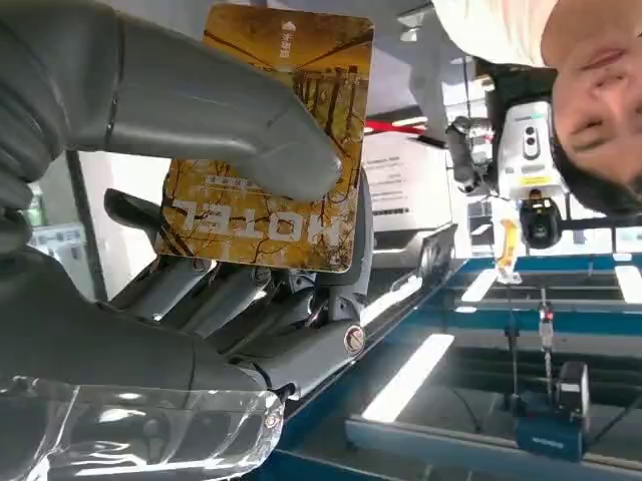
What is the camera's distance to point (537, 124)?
67.08 inches

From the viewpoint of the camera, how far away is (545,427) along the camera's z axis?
1767 mm

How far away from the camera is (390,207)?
261.17 inches

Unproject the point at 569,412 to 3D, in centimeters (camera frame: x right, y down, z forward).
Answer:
(102.2, 70.8, 174.6)

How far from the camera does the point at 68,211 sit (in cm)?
345.4

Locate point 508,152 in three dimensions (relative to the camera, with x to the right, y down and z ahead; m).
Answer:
(0.770, -0.361, 1.767)

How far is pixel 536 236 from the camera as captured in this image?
6.075ft

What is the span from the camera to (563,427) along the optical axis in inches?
68.28

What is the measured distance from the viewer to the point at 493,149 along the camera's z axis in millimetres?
1815

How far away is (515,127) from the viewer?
5.722 ft
